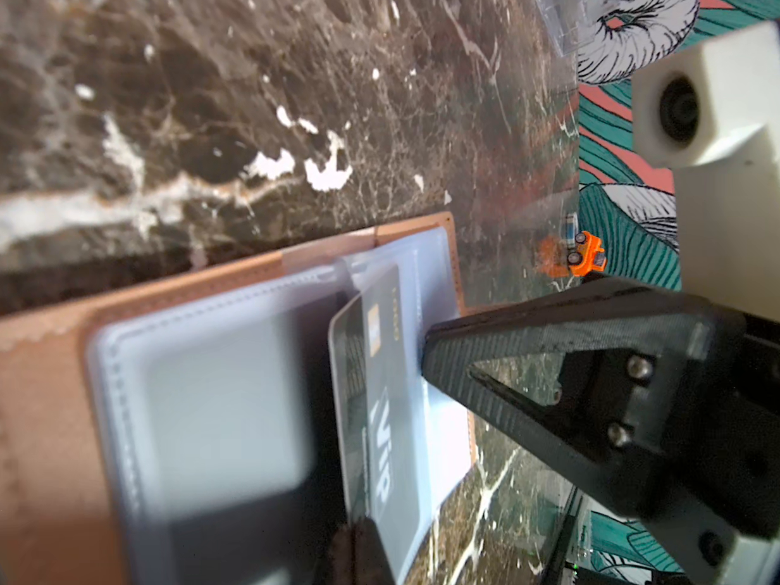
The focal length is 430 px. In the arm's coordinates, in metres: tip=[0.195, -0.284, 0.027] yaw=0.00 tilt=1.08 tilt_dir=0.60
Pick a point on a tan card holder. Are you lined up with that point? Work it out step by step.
Tan card holder: pixel (14, 397)
Spot straight below the gripper: (297, 524)
Offset right in the image ≈ -0.061 m
Offset up in the image ≈ 0.037 m
Image right, in the arm's axes = (cos(yaw), sin(yaw)) = (cos(0.00), sin(0.00)) = (1.000, 0.000)
Image up, in the arm's axes = (-sin(yaw), cos(yaw)) = (0.000, 1.000)
Move = offset right * image right + offset up * image up = -0.061 * (1.000, 0.000) + 0.037 * (0.000, 1.000) = (-0.061, 0.037) m
Goal = tip + move = (0.195, -0.284) + (-0.061, 0.037) = (0.134, -0.247) m
Length of the move = sqrt((-0.061)^2 + 0.037^2) = 0.071 m
Lined up (within 0.02 m)? 0.071 >= 0.02, so no
